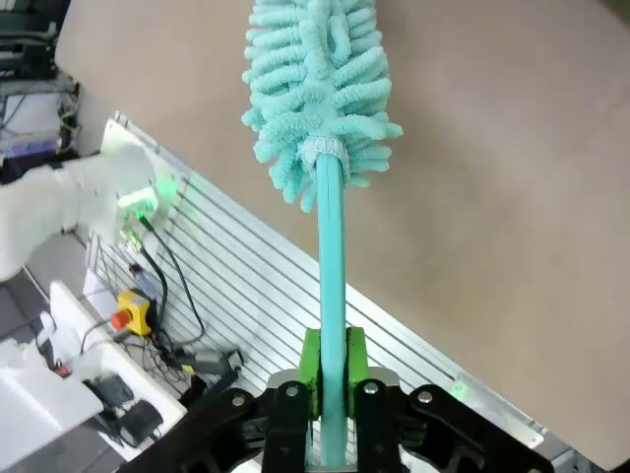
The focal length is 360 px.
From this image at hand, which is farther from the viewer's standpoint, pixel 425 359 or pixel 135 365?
pixel 135 365

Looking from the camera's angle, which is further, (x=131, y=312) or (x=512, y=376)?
(x=131, y=312)

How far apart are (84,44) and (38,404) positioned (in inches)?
29.54

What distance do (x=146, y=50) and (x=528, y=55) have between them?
0.475 metres

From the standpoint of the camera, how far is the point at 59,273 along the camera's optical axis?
7.603ft

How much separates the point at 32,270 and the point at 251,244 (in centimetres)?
325.2

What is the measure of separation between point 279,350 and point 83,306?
556 millimetres

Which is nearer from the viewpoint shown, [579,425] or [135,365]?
[579,425]

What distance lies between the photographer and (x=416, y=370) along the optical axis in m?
0.533

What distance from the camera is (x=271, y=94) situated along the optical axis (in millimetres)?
141

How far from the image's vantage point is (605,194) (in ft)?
0.777

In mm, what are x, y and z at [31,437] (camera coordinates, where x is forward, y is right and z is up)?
(502, -562, -392)

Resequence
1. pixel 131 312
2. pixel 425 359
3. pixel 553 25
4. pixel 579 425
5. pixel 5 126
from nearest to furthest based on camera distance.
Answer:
pixel 553 25
pixel 579 425
pixel 425 359
pixel 131 312
pixel 5 126

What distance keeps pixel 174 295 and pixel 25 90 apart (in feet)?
6.094

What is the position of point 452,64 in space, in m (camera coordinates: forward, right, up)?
(0.272, 0.131, 0.161)

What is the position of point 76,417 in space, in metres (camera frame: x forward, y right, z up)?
(0.604, -0.494, -0.370)

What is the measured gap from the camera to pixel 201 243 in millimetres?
610

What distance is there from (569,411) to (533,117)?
327mm

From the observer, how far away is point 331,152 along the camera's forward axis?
0.417 feet

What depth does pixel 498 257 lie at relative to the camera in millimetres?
306

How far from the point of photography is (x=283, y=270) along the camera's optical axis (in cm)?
56.4

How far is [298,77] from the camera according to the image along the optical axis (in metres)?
0.136

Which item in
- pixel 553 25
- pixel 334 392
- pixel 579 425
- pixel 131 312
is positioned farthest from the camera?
pixel 131 312
